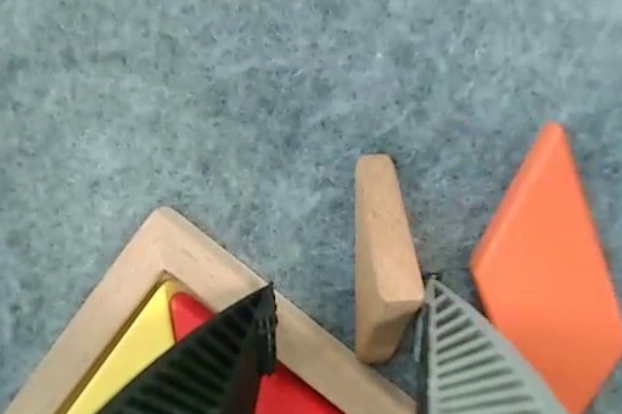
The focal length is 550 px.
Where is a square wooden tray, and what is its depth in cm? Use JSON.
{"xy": [160, 234], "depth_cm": 12.1}
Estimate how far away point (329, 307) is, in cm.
12.8
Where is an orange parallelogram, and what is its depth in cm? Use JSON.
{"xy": [549, 259], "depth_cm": 11.0}
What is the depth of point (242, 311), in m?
0.11
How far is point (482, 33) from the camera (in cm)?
11.2
